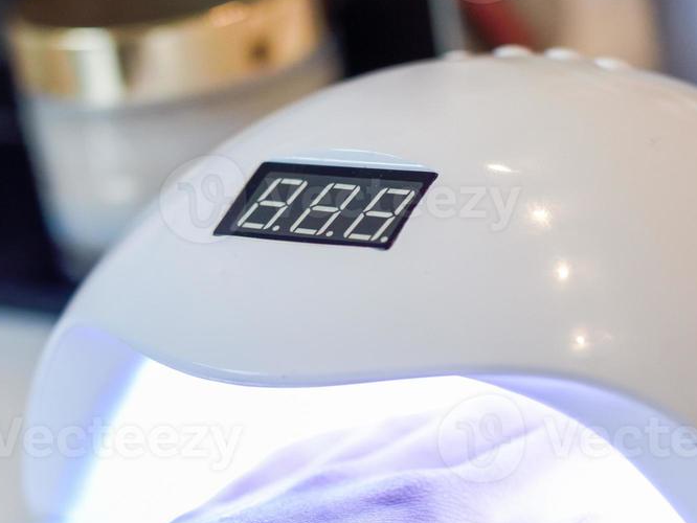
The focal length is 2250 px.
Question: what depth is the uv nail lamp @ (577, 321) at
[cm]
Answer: 46.6

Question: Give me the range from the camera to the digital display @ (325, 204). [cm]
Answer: 50.5

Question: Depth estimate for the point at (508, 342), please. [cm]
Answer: 46.6

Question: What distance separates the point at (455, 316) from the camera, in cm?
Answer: 47.2

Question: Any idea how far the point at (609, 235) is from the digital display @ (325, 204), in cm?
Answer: 6.6

